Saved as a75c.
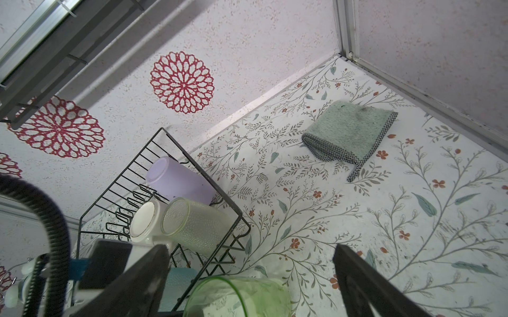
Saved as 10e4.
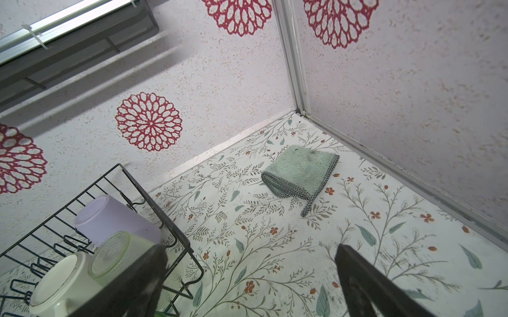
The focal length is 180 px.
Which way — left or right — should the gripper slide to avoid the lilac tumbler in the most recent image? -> Right
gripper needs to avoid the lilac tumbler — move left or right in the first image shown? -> Right
